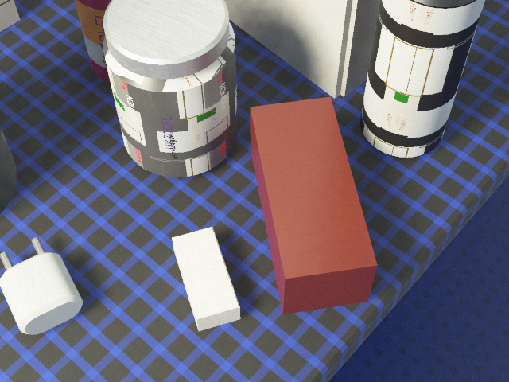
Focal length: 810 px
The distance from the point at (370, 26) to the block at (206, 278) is 18.6 cm.
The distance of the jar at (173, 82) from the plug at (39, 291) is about 13.2 cm.
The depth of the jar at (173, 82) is 42.6 cm.
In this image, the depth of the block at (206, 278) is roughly 44.2 cm.
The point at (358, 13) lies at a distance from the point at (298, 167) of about 10.0 cm.
